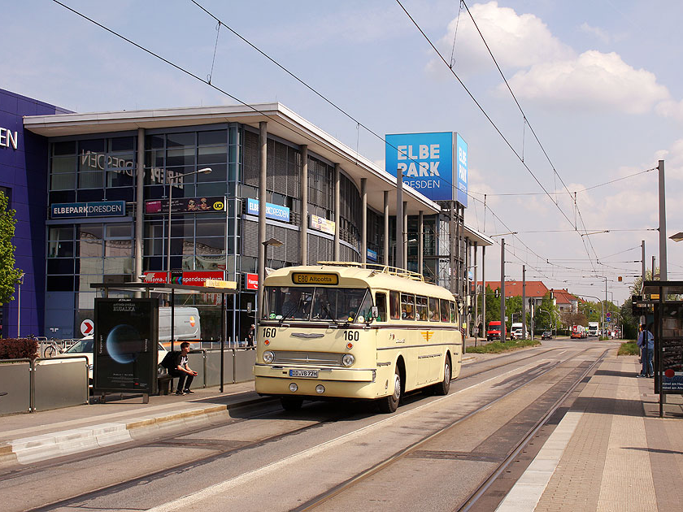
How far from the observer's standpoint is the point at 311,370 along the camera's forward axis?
49.0 feet

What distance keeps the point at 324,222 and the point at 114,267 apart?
12.9m

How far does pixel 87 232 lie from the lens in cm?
4527

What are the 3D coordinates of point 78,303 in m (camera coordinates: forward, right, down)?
(45.11, -15.30, 2.77)

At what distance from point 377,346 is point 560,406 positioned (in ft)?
18.1

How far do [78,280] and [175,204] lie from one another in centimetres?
783

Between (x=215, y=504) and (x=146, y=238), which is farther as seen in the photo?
(x=146, y=238)

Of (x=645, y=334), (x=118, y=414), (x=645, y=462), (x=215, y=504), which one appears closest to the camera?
(x=215, y=504)

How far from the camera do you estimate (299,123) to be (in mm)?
42180

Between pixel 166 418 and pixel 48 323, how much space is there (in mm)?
34728

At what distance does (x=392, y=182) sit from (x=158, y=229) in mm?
21715

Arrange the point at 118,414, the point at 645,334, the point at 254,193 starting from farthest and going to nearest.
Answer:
the point at 254,193 → the point at 645,334 → the point at 118,414

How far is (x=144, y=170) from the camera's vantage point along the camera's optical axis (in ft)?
143

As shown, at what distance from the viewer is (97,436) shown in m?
11.9

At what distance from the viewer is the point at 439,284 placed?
79.7 metres

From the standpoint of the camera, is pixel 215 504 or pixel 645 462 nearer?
pixel 215 504

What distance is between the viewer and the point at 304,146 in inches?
1814

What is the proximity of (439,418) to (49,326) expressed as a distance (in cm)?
3551

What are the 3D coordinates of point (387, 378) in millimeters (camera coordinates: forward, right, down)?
(15777, 933, 2486)

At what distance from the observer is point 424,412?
16.6 meters

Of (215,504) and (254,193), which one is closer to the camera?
(215,504)

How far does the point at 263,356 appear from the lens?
50.5 ft

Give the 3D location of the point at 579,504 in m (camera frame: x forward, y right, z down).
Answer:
(7.75, 2.37, 2.48)
